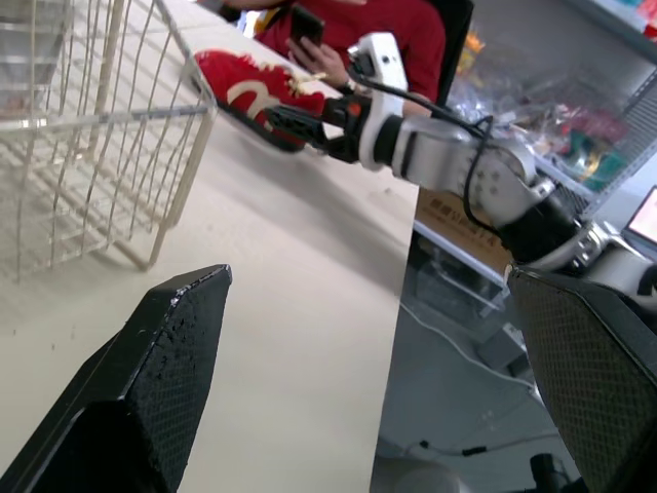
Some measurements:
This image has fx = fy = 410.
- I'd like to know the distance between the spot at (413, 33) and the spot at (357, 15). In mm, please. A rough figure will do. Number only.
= 147
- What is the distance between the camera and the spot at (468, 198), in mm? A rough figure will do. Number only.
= 349
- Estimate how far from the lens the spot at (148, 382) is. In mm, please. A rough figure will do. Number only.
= 61
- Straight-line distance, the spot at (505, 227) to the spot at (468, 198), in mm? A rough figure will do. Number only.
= 39
